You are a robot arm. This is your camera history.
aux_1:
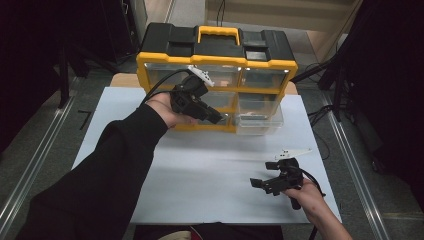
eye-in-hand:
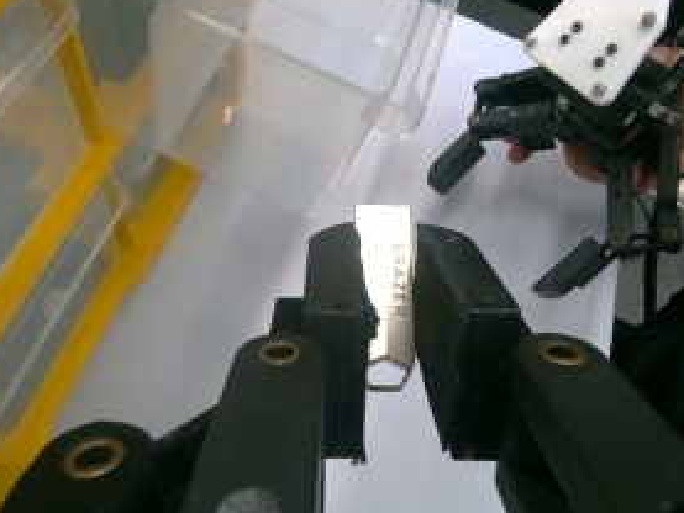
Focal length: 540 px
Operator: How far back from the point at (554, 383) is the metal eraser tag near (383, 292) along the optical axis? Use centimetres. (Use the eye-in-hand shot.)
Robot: 4 cm
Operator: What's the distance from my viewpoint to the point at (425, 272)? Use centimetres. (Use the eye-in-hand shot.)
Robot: 10 cm
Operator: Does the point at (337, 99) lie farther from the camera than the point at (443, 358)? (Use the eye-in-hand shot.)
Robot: yes
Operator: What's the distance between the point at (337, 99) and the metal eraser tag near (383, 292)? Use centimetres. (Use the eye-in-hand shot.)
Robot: 8 cm
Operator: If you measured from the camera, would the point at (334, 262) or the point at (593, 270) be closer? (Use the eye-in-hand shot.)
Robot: the point at (334, 262)
